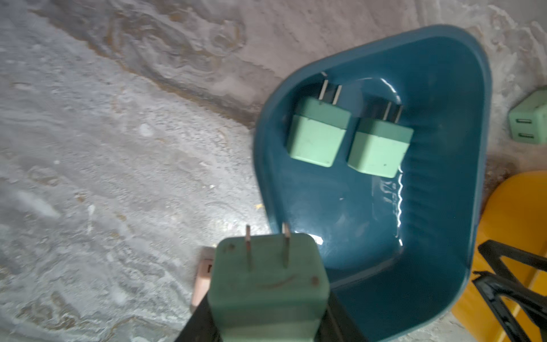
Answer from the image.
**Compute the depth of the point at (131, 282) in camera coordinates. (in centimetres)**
20.1 cm

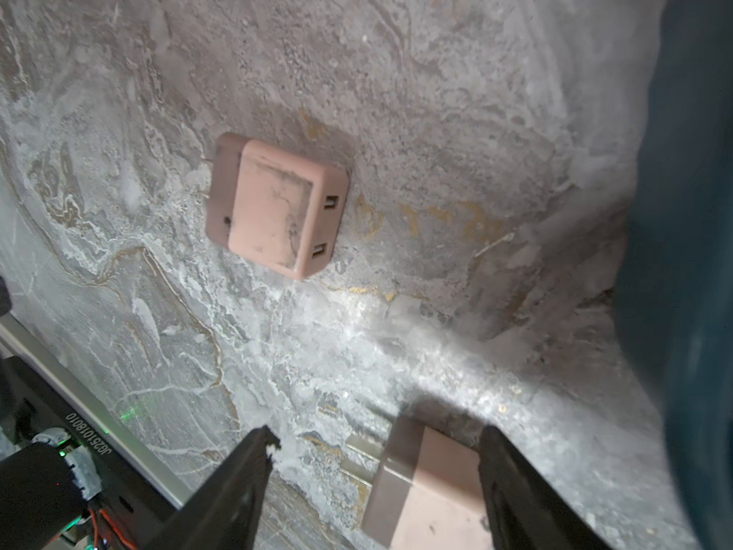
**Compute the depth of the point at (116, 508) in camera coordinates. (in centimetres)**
22.8 cm

